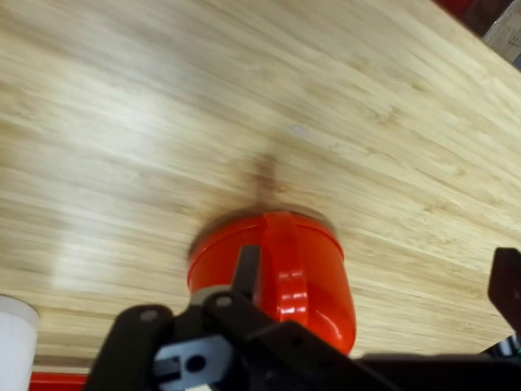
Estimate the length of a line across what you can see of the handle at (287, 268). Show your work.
Real size ≈ 1.6 cm
Endpoints: (270, 272), (303, 266)
Apparent size = √((303 − 270)² + (272 − 266)²) = 34 px
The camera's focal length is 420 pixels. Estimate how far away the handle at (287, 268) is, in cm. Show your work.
Depth = focal length × real size ÷ apparent size = 420 × 1.6 ÷ 34 = 19.8 cm
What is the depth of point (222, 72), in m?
0.194
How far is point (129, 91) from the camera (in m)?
0.193
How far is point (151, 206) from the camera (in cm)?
24.8
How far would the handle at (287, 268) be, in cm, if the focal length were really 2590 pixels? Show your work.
Depth = focal length × real size ÷ apparent size = 2590 × 1.6 ÷ 34 = 121.9 cm
